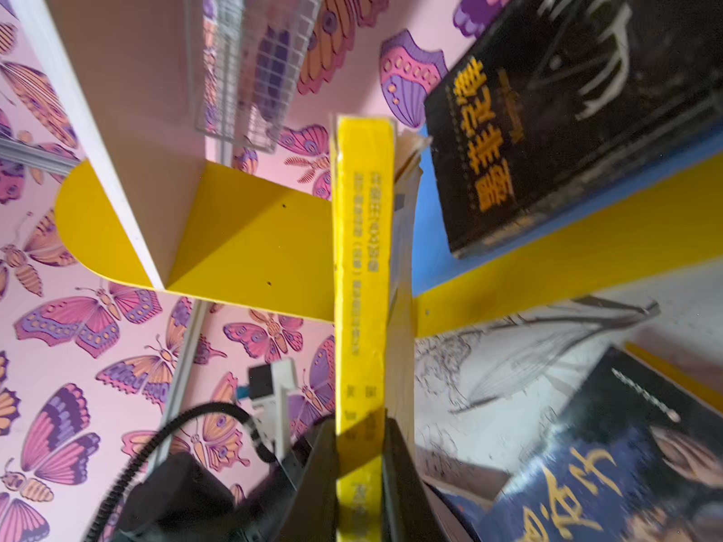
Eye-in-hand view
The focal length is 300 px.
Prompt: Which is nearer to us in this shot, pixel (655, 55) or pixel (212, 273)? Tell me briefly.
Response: Going with pixel (655, 55).

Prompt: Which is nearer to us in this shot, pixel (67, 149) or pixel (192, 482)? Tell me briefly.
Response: Going with pixel (192, 482).

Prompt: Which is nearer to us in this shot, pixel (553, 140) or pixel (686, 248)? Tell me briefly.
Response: Going with pixel (553, 140).

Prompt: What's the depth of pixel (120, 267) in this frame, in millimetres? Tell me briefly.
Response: About 371 mm.

